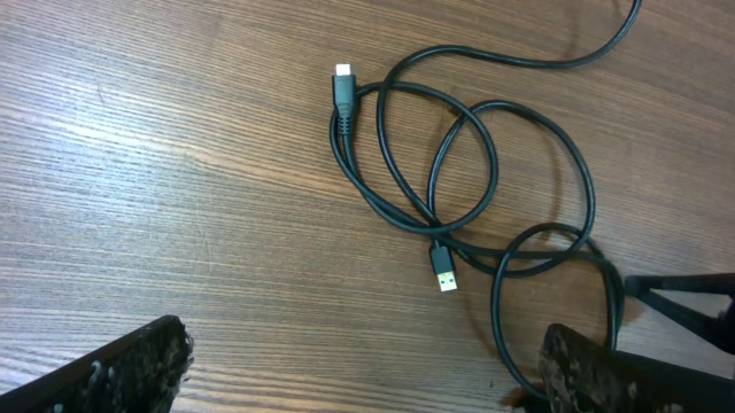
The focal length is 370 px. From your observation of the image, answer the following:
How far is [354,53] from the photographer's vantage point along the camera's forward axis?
25.8 centimetres

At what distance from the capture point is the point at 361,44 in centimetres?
25.9

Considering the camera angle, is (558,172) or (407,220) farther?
(558,172)

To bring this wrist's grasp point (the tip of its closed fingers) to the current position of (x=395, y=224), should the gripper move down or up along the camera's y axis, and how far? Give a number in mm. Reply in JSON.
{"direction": "up", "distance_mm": 22}

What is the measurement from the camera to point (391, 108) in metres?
0.263

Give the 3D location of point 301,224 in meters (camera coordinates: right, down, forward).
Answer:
(-0.044, 0.011, 0.245)

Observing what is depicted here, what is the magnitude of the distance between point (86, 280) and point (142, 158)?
7.8 cm

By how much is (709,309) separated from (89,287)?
1.557 feet

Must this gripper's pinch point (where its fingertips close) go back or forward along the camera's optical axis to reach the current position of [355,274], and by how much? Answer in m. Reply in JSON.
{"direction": "forward", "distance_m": 0.157}

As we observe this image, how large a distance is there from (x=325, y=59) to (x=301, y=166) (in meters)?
0.076

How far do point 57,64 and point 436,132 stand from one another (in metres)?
0.240

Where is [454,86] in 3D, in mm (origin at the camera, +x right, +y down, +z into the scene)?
(63, -89, 274)

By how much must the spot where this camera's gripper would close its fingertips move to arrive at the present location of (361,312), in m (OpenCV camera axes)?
(-0.004, 0.038, 0.157)

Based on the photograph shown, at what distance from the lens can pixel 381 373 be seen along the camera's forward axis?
0.835 ft

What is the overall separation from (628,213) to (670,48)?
0.506ft

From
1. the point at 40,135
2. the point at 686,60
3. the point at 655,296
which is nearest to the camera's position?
the point at 40,135

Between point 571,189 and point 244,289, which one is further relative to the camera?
point 571,189

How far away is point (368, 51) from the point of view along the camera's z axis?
0.260 m

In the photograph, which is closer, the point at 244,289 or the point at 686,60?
the point at 244,289

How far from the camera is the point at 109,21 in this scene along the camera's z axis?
223mm

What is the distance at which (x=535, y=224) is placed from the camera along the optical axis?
286 mm

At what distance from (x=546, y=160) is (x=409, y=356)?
0.182 m

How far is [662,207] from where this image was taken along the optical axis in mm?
316

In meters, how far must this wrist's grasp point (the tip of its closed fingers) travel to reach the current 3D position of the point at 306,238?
0.156

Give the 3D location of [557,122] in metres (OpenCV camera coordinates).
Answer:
(0.151, -0.068, 0.295)

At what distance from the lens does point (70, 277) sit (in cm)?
21.3

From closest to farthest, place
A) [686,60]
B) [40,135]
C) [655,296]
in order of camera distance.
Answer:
1. [40,135]
2. [655,296]
3. [686,60]
